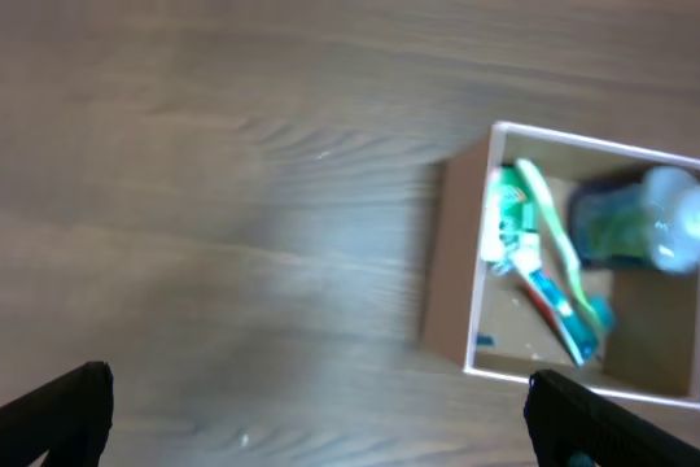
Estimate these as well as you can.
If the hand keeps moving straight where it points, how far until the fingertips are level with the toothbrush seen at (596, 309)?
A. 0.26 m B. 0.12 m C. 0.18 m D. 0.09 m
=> A. 0.26 m
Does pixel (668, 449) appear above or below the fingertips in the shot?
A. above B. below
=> B. below
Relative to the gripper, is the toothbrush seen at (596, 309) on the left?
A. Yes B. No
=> B. No
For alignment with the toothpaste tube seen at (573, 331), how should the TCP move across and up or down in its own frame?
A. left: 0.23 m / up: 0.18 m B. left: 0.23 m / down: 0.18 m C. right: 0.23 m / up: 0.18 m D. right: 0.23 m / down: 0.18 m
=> D. right: 0.23 m / down: 0.18 m
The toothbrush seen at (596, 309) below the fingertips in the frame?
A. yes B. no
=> B. no
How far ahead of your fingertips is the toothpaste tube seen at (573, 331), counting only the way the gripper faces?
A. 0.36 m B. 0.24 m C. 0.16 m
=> B. 0.24 m
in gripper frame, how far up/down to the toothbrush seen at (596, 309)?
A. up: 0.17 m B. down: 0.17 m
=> B. down: 0.17 m
